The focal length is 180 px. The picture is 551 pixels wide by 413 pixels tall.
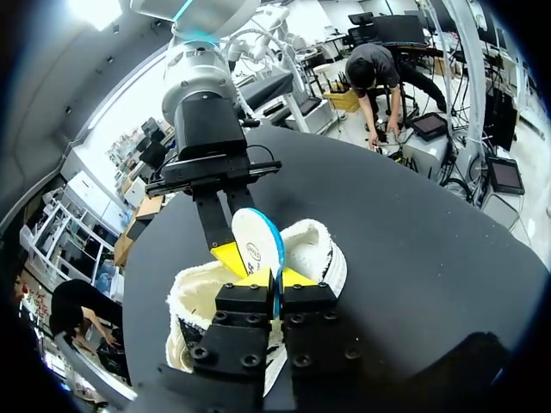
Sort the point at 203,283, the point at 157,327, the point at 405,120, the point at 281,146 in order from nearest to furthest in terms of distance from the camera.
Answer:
1. the point at 203,283
2. the point at 157,327
3. the point at 281,146
4. the point at 405,120

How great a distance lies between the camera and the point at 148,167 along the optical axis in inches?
135.40

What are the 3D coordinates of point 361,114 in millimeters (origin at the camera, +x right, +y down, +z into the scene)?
(909, -946, 1663)

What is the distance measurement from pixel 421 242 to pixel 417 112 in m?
1.982

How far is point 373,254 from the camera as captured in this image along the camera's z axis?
160 mm

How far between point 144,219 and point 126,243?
43.0 centimetres

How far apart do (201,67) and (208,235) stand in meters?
0.179

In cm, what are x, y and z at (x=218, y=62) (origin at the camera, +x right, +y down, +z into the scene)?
(-7.2, -17.1, 16.6)

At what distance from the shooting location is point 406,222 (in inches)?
6.24

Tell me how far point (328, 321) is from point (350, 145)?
27.5 centimetres

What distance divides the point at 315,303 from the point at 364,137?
167.7cm

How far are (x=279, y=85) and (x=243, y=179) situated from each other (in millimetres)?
1210

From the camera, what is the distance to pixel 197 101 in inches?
5.86

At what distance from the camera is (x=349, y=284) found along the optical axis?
0.153 metres

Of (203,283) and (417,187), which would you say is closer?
(203,283)

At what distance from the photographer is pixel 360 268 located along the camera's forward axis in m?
0.158

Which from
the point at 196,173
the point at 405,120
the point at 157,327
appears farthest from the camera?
the point at 405,120

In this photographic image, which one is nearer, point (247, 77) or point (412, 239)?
point (412, 239)

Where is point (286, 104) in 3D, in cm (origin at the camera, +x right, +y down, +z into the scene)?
(10.5, -114.9, 192.6)

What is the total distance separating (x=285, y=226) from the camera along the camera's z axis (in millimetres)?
236

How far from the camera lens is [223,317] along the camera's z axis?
0.211ft

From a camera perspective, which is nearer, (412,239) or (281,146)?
(412,239)

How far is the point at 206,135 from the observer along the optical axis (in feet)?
0.459
